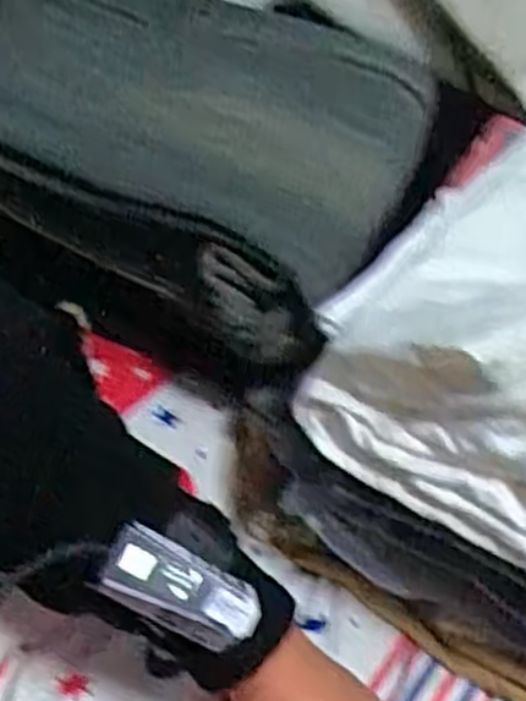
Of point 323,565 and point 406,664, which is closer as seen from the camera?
point 406,664

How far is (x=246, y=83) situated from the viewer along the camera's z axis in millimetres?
704

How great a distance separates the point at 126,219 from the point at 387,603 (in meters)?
0.279

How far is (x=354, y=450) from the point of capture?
1.673 ft

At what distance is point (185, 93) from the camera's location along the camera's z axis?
70.0 cm

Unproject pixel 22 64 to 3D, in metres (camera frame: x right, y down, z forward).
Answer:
(-0.149, -0.175, 0.691)

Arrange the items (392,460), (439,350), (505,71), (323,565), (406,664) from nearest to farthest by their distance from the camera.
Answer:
(439,350), (392,460), (406,664), (323,565), (505,71)

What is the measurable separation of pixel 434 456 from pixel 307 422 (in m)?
0.072

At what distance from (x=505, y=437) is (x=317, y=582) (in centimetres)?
21.0

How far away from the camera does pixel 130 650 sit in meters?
0.559

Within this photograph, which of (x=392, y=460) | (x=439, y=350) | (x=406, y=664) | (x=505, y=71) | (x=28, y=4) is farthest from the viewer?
(x=505, y=71)

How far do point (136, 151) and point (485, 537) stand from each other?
1.055ft

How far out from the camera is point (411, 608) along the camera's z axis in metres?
0.595

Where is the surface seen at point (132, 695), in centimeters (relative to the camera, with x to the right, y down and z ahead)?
(-7.7, 20.0, 54.5)

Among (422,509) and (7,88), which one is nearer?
(422,509)

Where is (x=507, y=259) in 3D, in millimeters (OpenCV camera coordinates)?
(137, -50, 545)

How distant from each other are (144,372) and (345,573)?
0.186 metres

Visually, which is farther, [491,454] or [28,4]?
[28,4]

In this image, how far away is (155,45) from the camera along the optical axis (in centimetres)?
73.3

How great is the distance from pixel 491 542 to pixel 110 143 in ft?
1.109

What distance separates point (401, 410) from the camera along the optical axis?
0.497m

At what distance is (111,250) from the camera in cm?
61.3

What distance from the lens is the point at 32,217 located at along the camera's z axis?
24.60 inches
